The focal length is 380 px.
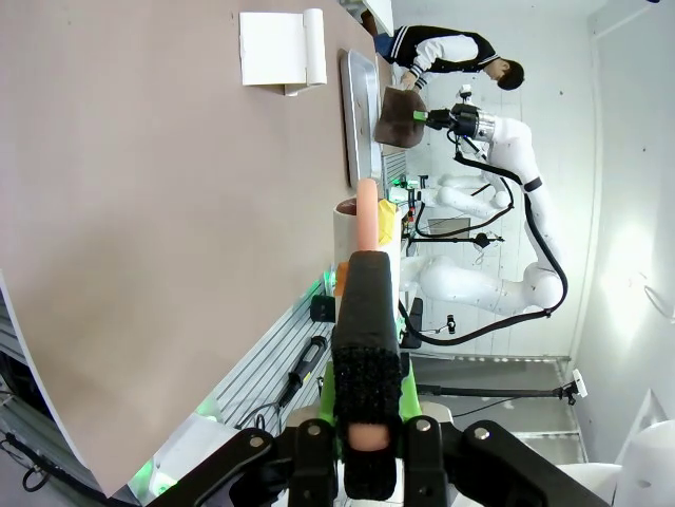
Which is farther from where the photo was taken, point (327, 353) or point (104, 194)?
point (327, 353)

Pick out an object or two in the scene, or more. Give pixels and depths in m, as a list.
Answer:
- cloth (399, 116): 1.041 m

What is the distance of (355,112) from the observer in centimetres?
91.9

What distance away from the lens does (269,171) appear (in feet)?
1.723

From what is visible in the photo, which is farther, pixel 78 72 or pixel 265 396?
pixel 265 396

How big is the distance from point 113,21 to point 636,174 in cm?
343.5

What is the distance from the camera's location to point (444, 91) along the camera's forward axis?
11.659ft

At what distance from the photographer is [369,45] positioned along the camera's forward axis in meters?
1.089

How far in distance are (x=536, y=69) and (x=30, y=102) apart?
13.579ft

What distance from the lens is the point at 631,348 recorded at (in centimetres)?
236.8

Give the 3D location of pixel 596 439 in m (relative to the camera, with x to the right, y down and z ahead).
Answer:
(2.375, 1.657, 2.661)

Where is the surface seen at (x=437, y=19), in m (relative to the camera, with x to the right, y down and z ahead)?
(1.029, -2.466, 3.328)

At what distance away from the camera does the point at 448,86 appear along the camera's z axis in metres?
3.519

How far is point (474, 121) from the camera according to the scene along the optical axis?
0.968 meters

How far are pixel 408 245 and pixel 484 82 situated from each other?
2.020m

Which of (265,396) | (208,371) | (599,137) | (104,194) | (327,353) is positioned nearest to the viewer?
(104,194)

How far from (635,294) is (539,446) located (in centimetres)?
160.7

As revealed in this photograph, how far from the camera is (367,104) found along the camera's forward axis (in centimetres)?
104.7
